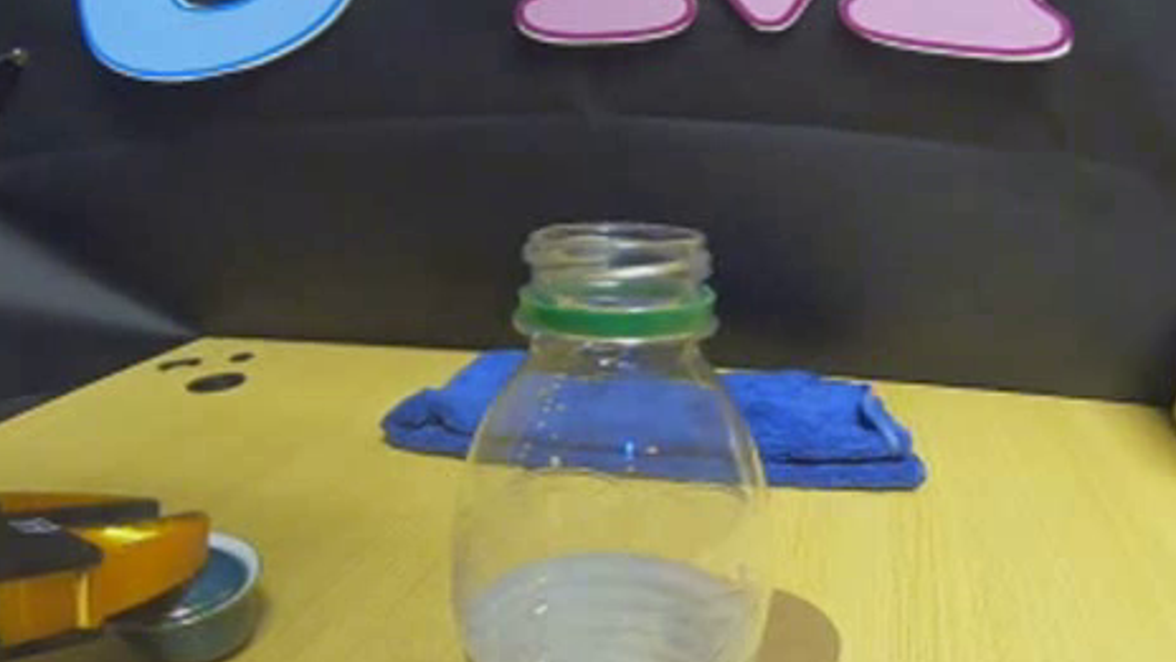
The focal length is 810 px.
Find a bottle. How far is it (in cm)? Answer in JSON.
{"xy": [617, 488], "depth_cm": 14.2}
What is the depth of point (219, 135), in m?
0.654
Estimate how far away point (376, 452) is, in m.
0.565
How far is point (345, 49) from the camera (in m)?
0.581
